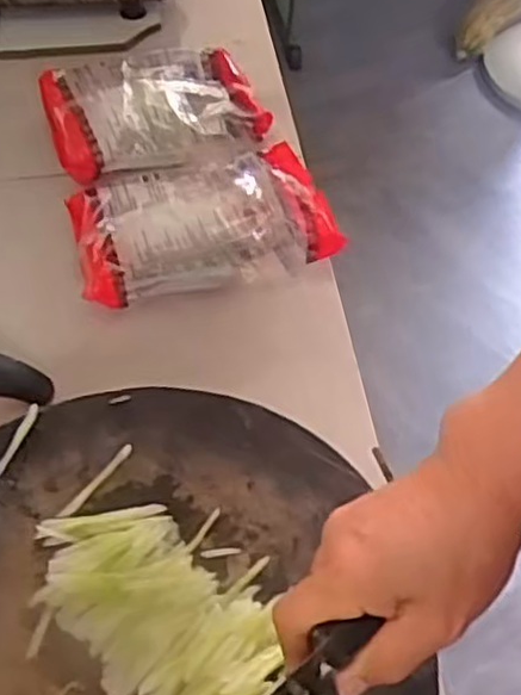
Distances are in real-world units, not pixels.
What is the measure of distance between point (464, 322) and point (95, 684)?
1.16 m

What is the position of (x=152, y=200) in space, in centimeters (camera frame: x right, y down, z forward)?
(-8.7, -11.8, 66.3)

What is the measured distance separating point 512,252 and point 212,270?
1.10 m

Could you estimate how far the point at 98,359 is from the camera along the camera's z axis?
61.7 centimetres

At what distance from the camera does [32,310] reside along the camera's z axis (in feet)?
2.12

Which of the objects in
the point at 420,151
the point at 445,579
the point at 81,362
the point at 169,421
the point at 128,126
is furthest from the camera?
the point at 420,151

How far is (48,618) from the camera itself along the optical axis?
1.517 ft

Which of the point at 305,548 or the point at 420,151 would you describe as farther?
the point at 420,151

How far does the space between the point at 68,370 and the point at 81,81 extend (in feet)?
0.96

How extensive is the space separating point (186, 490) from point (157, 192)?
0.27m

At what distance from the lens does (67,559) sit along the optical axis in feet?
1.56

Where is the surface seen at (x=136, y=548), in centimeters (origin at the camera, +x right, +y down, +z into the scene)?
(-7.1, 11.5, 47.7)

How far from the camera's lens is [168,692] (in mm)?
431

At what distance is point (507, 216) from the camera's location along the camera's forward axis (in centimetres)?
169.3

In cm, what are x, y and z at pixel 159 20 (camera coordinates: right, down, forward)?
(-10.8, -34.7, 87.4)

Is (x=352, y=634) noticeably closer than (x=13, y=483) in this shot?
Yes

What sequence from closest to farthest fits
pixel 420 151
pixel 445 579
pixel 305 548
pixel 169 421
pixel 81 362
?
pixel 445 579 < pixel 305 548 < pixel 169 421 < pixel 81 362 < pixel 420 151

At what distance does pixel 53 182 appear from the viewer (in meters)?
0.74

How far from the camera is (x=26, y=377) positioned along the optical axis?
0.59m

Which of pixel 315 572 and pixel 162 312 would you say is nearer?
pixel 315 572

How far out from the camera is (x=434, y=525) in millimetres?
366

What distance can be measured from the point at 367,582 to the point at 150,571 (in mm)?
156

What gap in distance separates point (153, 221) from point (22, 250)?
0.13 meters
